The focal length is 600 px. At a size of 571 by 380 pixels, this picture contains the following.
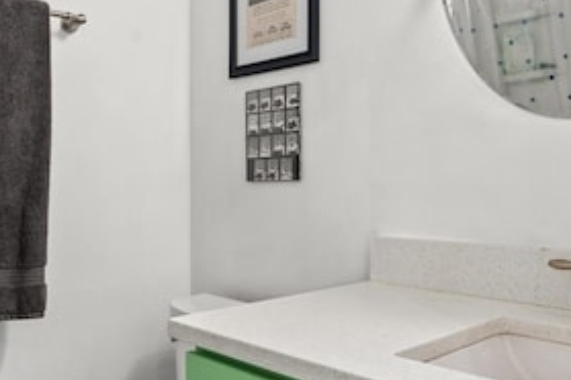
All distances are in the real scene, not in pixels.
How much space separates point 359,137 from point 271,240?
1.29 ft

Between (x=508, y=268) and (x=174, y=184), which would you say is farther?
(x=174, y=184)

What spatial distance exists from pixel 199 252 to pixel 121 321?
1.04 feet

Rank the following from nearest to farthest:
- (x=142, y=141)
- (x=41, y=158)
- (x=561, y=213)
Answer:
(x=561, y=213) < (x=41, y=158) < (x=142, y=141)

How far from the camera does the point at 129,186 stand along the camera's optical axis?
175 cm

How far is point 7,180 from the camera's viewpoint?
143 centimetres

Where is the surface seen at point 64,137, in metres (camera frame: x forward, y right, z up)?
(1.61, -0.60, 0.14)

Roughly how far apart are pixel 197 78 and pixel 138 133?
27cm

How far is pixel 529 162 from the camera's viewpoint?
46.0 inches

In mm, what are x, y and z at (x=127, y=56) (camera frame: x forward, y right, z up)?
(1748, -465, 394)

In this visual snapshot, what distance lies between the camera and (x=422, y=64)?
133cm

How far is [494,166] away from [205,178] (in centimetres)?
92

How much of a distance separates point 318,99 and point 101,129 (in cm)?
63

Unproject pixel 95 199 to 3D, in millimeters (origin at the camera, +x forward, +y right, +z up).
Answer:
(1677, -539, -25)

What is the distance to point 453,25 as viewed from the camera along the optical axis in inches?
50.5

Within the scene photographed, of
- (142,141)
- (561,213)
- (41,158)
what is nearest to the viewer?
(561,213)

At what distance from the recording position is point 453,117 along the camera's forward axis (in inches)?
50.4

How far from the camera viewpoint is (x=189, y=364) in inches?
39.5

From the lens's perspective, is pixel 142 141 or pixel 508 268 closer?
pixel 508 268

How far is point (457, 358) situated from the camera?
95 cm

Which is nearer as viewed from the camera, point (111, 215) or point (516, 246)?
point (516, 246)

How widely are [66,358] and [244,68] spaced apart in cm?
94

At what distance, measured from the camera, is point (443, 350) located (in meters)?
0.93
